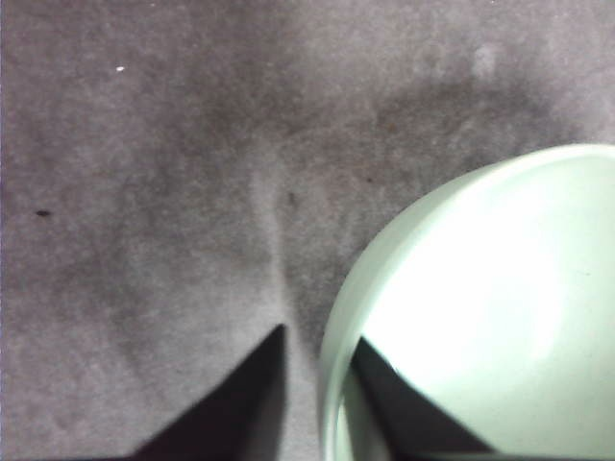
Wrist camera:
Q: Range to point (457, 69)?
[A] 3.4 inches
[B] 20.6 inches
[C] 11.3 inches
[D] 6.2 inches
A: D
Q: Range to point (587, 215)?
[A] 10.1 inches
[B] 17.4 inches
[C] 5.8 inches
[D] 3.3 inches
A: C
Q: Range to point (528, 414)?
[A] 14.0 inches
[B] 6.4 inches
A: B
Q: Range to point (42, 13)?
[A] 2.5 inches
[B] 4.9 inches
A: B
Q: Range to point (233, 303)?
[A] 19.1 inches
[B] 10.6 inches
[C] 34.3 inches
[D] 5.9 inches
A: D
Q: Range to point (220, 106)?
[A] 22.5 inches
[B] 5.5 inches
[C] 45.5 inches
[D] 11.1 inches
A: B
